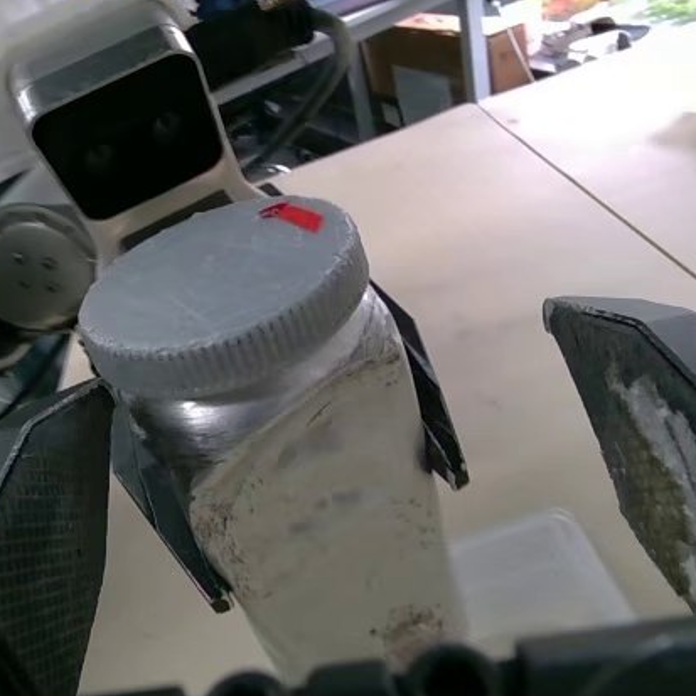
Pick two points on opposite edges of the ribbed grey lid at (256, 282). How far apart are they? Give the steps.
True size ≈ 4.1 cm
Edges: (95, 363), (356, 233)
Apparent size = √((356 − 95)² + (363 − 233)²) = 292 px
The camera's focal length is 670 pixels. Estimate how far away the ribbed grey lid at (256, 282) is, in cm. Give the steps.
Depth = focal length × true size ÷ apparent size = 670 × 4.1 ÷ 292 = 9.4 cm
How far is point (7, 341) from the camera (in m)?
0.292
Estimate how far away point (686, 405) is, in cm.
6.7
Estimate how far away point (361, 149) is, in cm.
67.5
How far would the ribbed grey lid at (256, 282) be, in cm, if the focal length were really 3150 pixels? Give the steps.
Depth = focal length × true size ÷ apparent size = 3150 × 4.1 ÷ 292 = 44.2 cm
